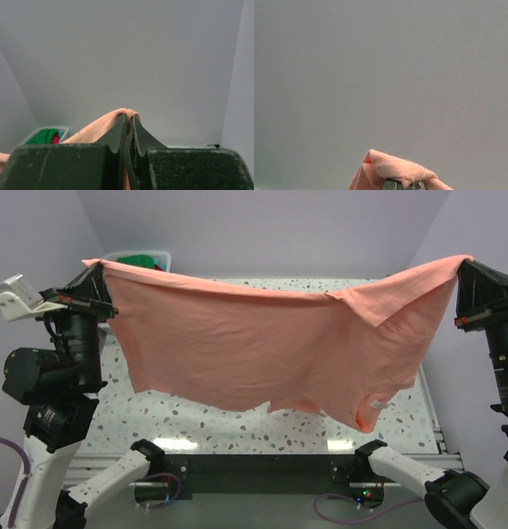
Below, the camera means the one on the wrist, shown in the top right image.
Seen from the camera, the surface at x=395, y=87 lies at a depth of 69.9 cm.
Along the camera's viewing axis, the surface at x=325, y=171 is 76.4 cm out.
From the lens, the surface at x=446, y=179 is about 75.9 cm away.
